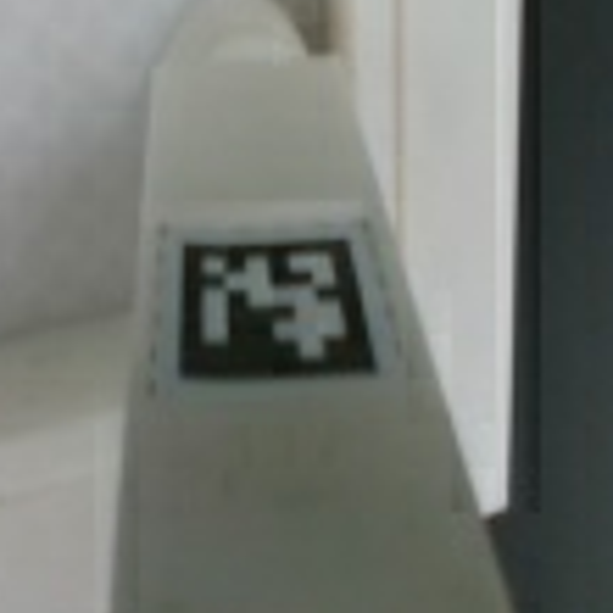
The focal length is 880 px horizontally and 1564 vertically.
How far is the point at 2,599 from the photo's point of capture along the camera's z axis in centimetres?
15.8

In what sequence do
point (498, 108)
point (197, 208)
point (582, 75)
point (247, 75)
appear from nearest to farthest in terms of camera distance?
point (197, 208)
point (247, 75)
point (498, 108)
point (582, 75)

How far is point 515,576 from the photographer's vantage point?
0.705ft

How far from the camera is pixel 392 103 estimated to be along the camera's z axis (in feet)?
0.505

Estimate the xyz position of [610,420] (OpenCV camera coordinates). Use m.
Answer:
(0.070, 0.015, 0.210)

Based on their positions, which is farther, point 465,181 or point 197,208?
point 465,181

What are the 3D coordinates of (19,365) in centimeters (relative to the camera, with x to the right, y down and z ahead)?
(-5.6, 0.6, 16.7)

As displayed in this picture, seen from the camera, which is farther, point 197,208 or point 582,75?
point 582,75

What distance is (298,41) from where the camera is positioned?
163 mm

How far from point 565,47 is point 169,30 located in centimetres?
8.2

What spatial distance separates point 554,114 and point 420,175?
0.154 feet

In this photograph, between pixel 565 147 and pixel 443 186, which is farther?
pixel 565 147

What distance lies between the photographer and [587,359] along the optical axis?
0.673 ft

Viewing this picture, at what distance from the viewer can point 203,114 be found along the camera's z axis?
12.2cm

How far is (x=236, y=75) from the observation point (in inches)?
5.13

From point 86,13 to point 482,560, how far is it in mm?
112

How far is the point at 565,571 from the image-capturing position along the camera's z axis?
217 mm

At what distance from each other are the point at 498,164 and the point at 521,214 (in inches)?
1.45

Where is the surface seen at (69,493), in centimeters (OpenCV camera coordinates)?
(-4.3, 1.9, 15.8)

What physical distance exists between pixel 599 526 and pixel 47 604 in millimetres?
130

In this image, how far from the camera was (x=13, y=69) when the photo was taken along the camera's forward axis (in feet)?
0.532

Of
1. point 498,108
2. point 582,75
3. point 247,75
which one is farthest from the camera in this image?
point 582,75

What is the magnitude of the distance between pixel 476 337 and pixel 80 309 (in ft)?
0.255
